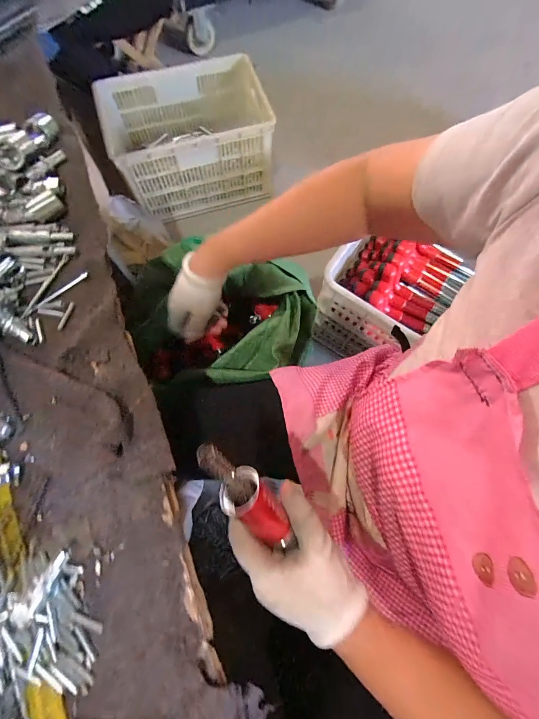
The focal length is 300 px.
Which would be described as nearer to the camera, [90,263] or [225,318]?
[90,263]

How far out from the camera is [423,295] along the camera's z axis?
81.3 cm

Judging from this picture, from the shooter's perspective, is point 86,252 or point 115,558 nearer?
point 115,558

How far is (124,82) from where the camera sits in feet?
3.126

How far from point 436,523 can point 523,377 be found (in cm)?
11.5

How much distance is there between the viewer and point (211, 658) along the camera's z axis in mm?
249

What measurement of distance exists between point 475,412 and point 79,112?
4.380 feet

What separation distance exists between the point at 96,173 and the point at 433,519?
1.087 m

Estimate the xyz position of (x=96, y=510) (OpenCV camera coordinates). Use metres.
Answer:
(-0.157, 0.137, 0.275)

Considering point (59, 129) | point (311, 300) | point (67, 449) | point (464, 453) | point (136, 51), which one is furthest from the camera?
point (136, 51)

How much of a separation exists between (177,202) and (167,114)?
0.326 m

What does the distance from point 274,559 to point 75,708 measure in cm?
19.7

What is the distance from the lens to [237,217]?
1186mm

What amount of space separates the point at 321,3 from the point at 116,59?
113.7cm

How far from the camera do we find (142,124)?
3.499 ft

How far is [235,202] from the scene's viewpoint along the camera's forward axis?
1117 millimetres

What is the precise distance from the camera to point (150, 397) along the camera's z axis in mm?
302

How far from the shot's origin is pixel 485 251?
0.209 meters

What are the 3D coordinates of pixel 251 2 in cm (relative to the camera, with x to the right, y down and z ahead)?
(-7.7, -155.7, 132.6)

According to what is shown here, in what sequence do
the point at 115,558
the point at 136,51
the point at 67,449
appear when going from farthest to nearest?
1. the point at 136,51
2. the point at 67,449
3. the point at 115,558

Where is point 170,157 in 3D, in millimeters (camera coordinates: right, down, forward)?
(-290, -587, 885)

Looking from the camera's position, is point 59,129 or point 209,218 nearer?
point 59,129

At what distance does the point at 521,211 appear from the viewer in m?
0.179
